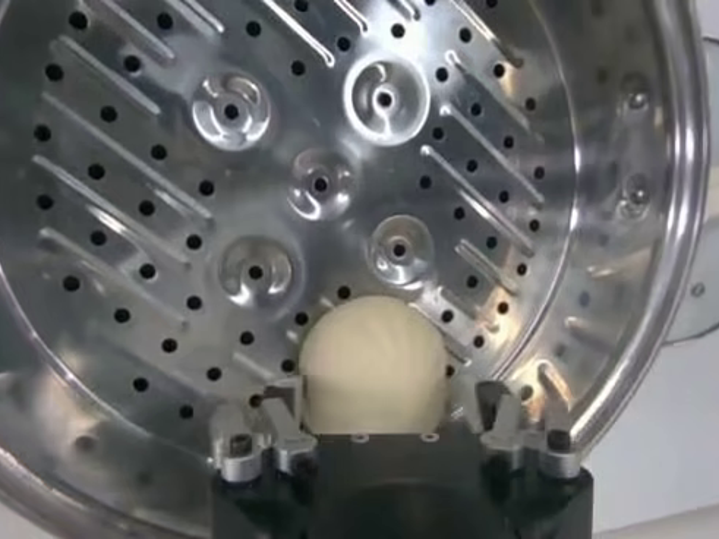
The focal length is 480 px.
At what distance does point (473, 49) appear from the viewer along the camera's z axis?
0.242 meters

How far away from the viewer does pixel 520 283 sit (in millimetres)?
264

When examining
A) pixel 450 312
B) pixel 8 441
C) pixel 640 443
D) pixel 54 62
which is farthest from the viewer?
pixel 640 443

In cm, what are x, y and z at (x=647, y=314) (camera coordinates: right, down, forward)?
(12.5, 1.9, 20.7)

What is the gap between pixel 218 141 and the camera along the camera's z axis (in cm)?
21.7

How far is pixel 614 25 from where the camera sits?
0.208m

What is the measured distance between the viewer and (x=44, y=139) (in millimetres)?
201

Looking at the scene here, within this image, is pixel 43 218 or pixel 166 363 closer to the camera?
pixel 43 218

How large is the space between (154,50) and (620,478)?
0.552 m

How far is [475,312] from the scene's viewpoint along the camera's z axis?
0.259 m

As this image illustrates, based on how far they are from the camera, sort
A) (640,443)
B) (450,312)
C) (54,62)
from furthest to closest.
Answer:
(640,443) → (450,312) → (54,62)

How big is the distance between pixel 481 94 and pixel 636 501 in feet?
1.576

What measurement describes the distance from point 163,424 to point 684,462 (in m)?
0.544

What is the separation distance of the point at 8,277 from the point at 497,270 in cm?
22.9

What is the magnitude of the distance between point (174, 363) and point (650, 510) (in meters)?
0.534

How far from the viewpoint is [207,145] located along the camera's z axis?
0.216 metres

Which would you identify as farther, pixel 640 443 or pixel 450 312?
pixel 640 443

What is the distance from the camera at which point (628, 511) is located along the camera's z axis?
500 millimetres

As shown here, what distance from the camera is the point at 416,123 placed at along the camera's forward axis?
0.238 metres

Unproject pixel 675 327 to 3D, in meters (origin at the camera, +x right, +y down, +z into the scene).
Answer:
(0.316, 0.058, 0.475)

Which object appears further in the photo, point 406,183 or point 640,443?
point 640,443

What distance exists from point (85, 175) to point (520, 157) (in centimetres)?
21.0

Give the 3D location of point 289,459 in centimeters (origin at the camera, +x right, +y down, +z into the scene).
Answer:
(-2.1, 5.7, 14.5)
